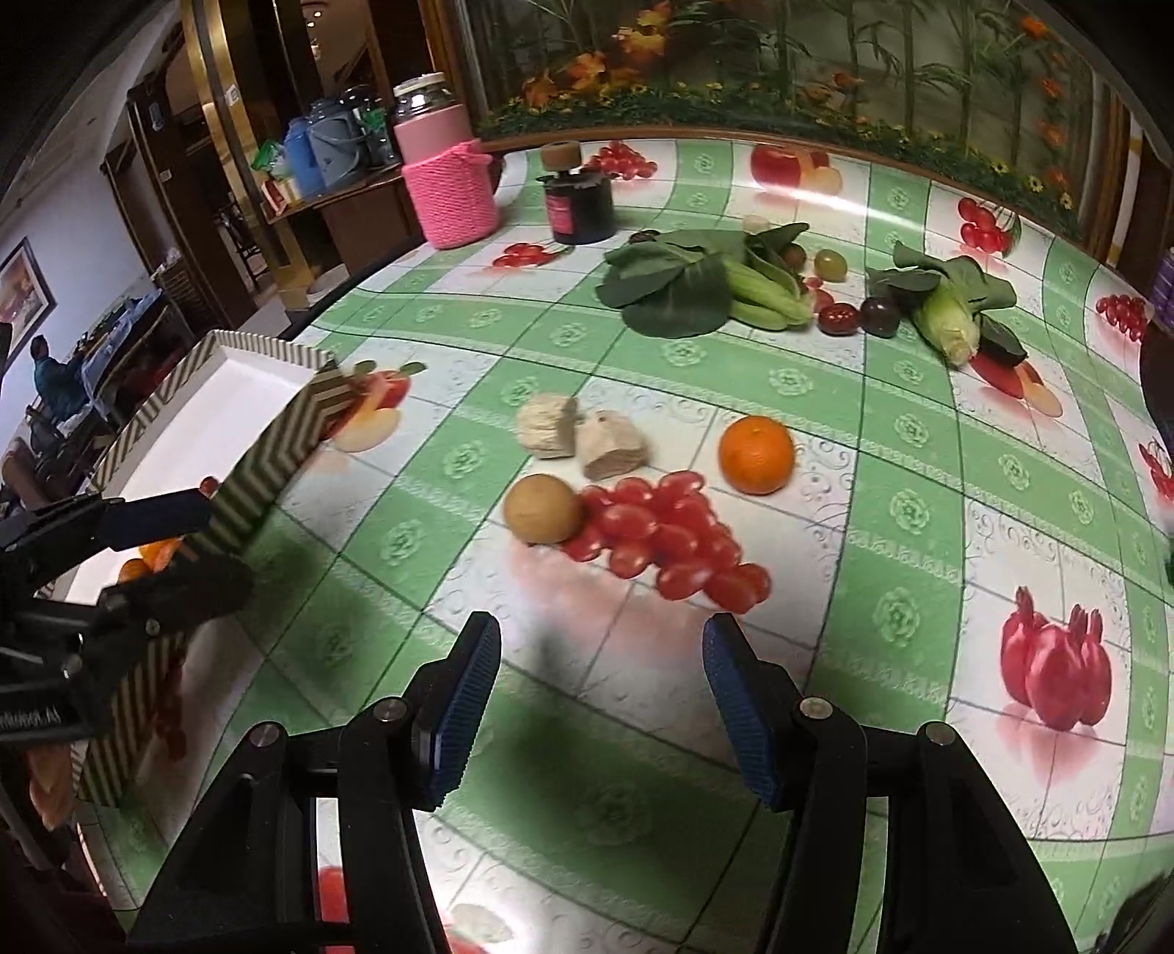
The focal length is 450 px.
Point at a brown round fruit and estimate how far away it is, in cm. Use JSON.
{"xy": [544, 508], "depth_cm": 15.7}
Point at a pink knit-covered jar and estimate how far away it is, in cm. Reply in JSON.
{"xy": [448, 184], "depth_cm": 31.9}
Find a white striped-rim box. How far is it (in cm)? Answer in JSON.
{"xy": [287, 434], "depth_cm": 20.4}
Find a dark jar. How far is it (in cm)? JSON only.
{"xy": [580, 202], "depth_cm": 30.5}
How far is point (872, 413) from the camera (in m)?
0.191
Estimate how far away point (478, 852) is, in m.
0.108
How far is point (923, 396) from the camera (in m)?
0.195
